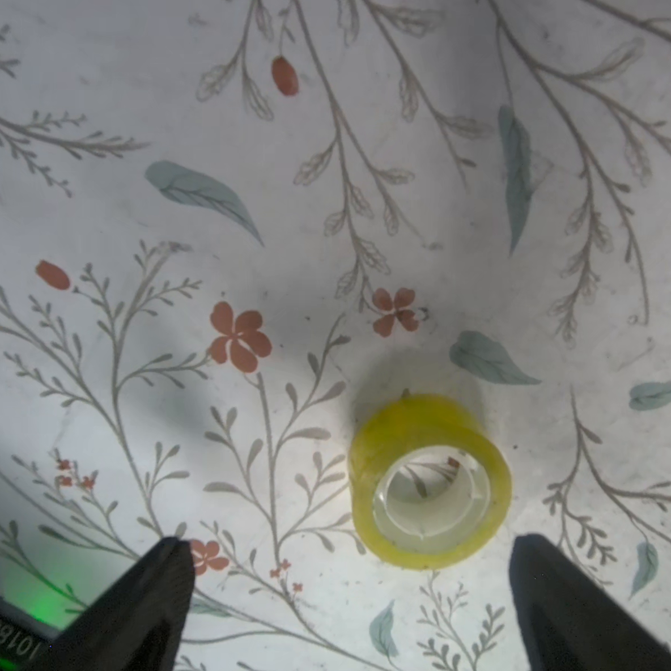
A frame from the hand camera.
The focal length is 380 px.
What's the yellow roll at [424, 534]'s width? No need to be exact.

~45 mm

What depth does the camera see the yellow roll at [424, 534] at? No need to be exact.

~118 mm

